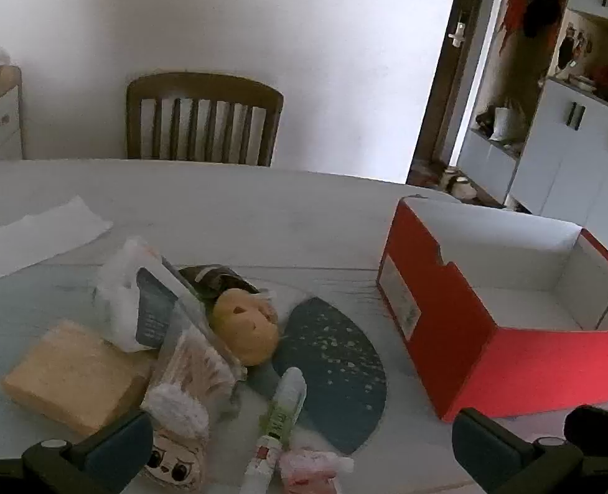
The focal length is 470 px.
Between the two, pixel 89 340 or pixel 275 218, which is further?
pixel 275 218

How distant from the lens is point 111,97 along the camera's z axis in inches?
49.59

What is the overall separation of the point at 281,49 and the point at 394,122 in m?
0.453

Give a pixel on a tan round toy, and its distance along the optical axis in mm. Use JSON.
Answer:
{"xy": [246, 323], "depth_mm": 357}

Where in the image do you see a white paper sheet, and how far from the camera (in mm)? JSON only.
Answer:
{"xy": [38, 242], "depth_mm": 487}

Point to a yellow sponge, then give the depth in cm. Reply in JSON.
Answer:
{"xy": [78, 376], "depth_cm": 29.6}

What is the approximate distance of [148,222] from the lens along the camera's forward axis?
0.563 metres

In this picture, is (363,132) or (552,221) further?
(363,132)

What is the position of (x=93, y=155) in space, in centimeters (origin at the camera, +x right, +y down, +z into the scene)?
(-65.0, -29.9, 133.1)

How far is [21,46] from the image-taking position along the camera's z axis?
1093 mm

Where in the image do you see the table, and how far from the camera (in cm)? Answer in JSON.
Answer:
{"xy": [350, 224], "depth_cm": 64.7}

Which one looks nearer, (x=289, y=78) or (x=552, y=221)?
(x=552, y=221)

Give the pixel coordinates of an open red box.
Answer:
(514, 323)

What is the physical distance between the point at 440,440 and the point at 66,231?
1.554ft

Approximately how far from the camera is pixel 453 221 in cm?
50.2

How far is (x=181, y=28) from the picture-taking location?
120.8 centimetres

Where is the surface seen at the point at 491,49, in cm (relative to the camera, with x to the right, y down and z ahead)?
(129.6, -141.5, 287.0)

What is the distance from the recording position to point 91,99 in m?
1.245

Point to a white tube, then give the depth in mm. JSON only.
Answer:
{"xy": [274, 435], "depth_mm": 306}

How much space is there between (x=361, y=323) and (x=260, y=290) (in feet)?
0.361

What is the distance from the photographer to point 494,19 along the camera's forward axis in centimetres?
275.5

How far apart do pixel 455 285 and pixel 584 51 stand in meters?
2.772

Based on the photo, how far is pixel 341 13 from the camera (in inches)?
50.60
